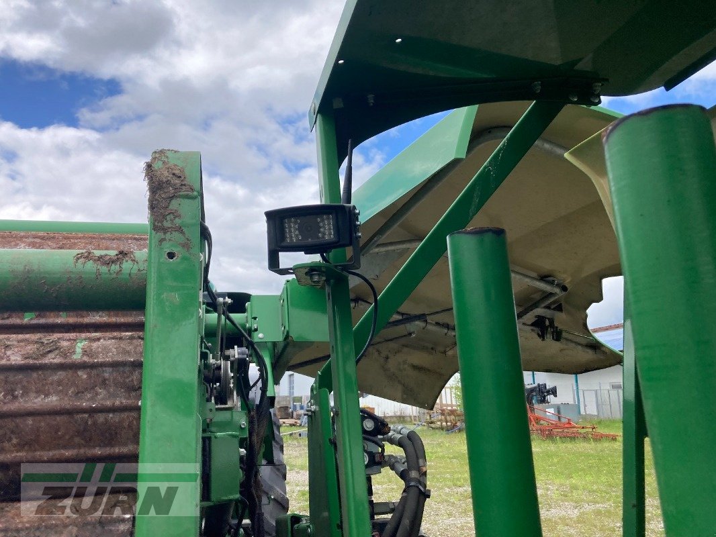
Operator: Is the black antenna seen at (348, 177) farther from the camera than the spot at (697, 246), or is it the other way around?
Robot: black antenna seen at (348, 177)
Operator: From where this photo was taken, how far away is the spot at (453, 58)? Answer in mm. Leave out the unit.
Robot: 1338
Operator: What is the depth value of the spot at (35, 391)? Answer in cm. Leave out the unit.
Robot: 126.4
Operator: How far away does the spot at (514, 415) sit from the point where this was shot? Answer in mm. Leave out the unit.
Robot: 1097
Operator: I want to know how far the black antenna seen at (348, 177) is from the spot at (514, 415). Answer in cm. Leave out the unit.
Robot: 47.5
